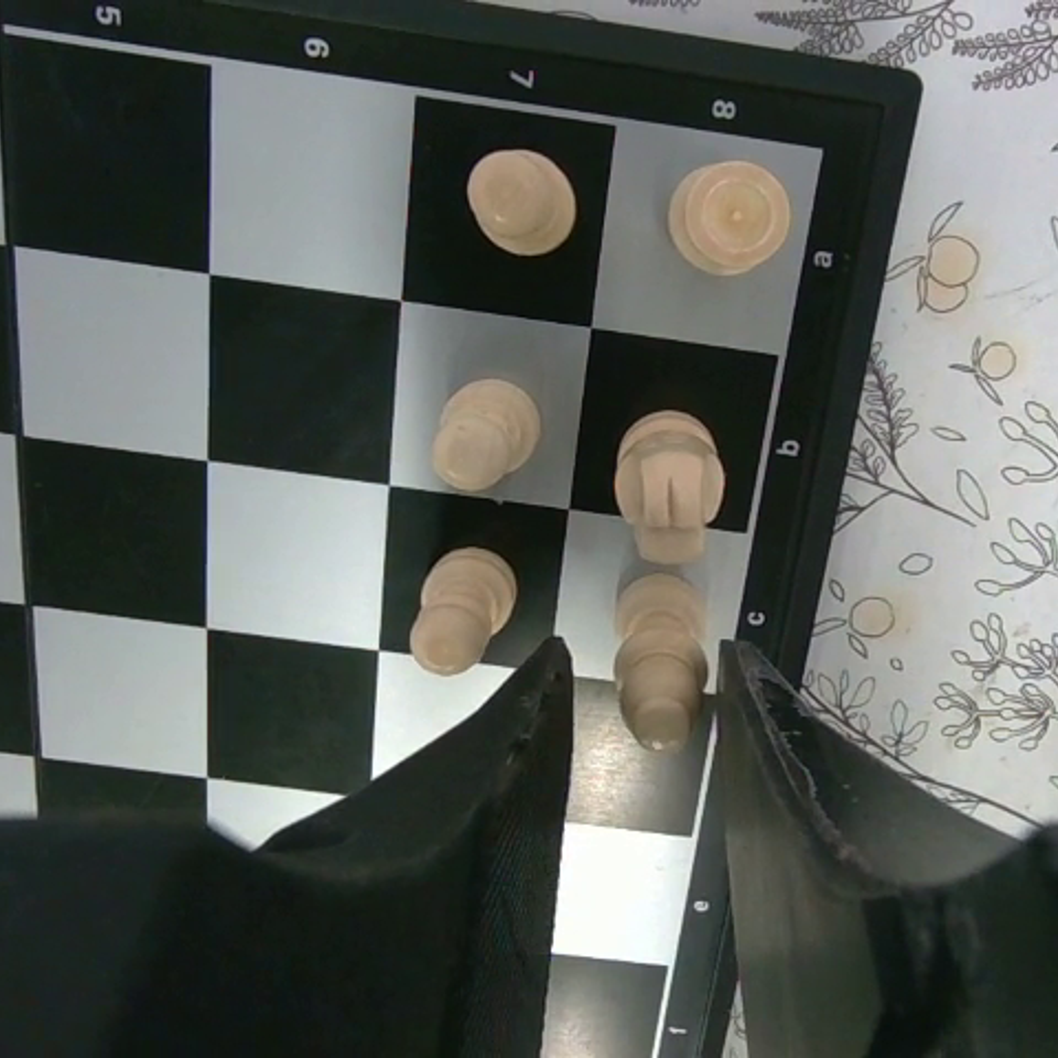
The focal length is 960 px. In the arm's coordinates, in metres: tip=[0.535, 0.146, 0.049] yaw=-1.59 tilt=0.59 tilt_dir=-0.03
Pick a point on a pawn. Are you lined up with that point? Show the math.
Pawn: at (466, 611)
Going straight down, the gripper lands at: (647, 657)
Offset right in the picture ≈ -0.029 m
Offset up in the picture ≈ 0.006 m
Picture right, in the arm's axes = (cos(yaw), sin(yaw)) = (cos(-1.59), sin(-1.59)) = (-0.019, -1.000)
Picture up, in the arm's axes = (-sin(yaw), cos(yaw)) = (1.000, -0.019)
Move = offset right × picture right + offset up × picture up = -0.029 × (-0.019, -1.000) + 0.006 × (1.000, -0.019) = (0.007, 0.029) m
Goal = tip + move = (0.535, 0.146) + (0.007, 0.029) = (0.542, 0.175) m
Distance to move = √(0.007² + 0.029²) = 0.030 m
Lined up (within 0.02 m)? 0.030 ≥ 0.02, so no
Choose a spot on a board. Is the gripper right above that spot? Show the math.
Board: at (115, 296)
Going straight down, the gripper lands at: (647, 657)
Offset right in the picture ≈ -0.088 m
Offset up in the picture ≈ 0.055 m
Picture right, in the arm's axes = (cos(yaw), sin(yaw)) = (cos(-1.59), sin(-1.59)) = (-0.019, -1.000)
Picture up, in the arm's axes = (-sin(yaw), cos(yaw)) = (1.000, -0.019)
Move = offset right × picture right + offset up × picture up = -0.088 × (-0.019, -1.000) + 0.055 × (1.000, -0.019) = (0.057, 0.087) m
Goal = tip + move = (0.535, 0.146) + (0.057, 0.087) = (0.592, 0.233) m
Distance to move = √(0.057² + 0.087²) = 0.104 m
Lined up (within 0.02 m)? 0.104 ≥ 0.02, so no
